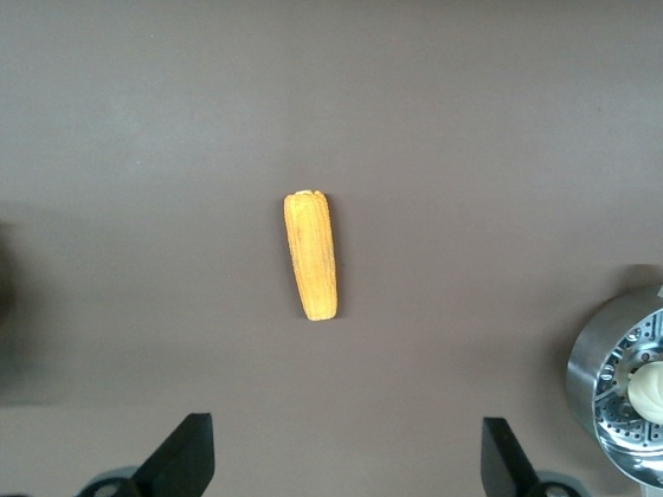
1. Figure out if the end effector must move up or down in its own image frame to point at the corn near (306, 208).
Up
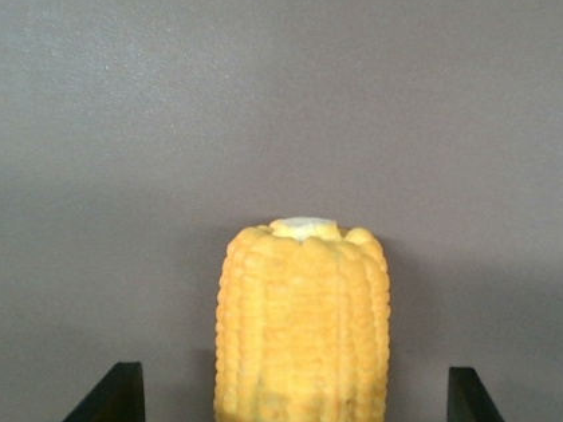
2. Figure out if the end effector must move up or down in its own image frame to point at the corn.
Up
